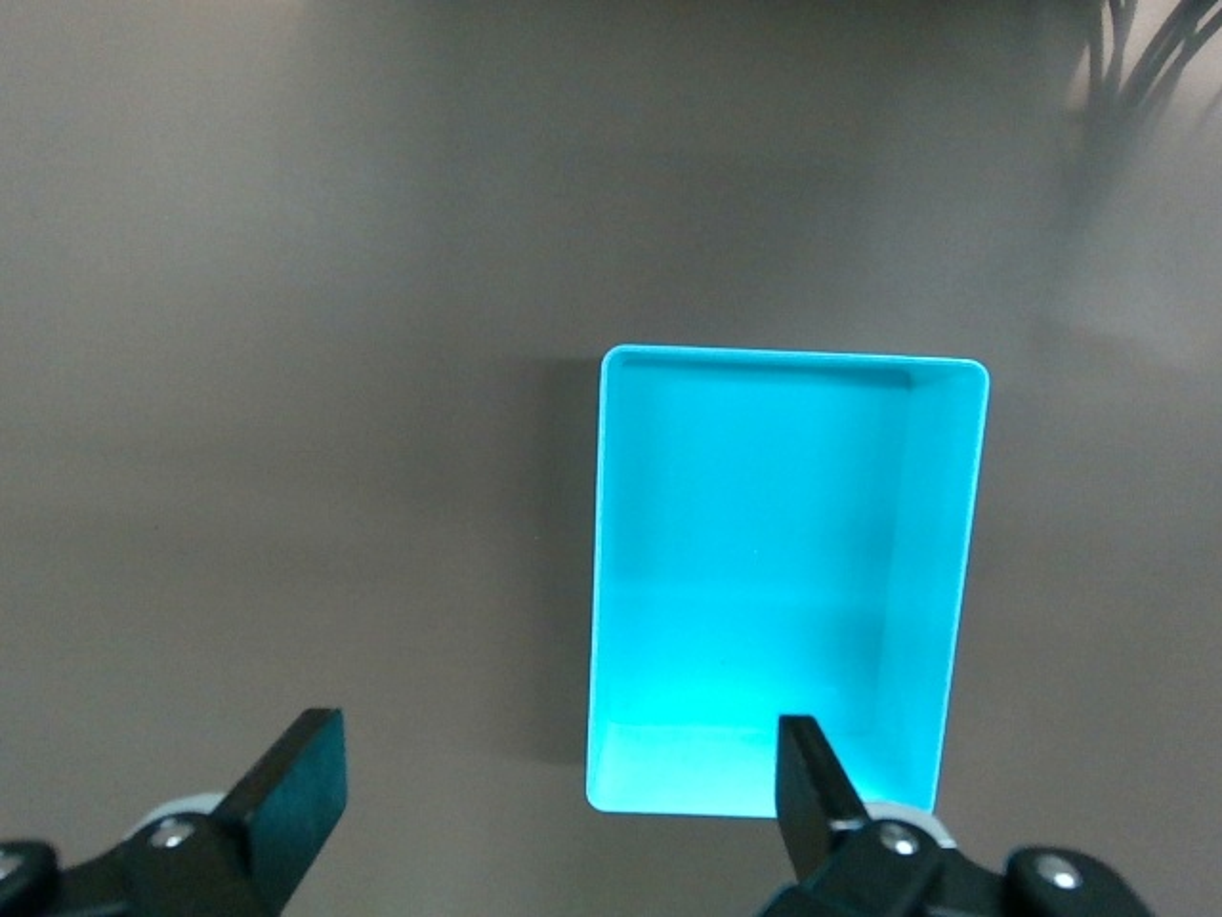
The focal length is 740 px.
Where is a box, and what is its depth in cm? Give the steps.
Position in the image: (787, 495)
Opposite edges: (595, 577), (961, 593)
Size in pixels = √((961 - 595)² + (593 - 577)²) = 366 px
True size ≈ 26.3 cm
Depth = focal length × true size / size in pixels = 740 × 26.3 / 366 = 53.2 cm
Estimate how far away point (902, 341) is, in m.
0.547
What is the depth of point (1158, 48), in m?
0.515
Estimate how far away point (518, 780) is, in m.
0.605
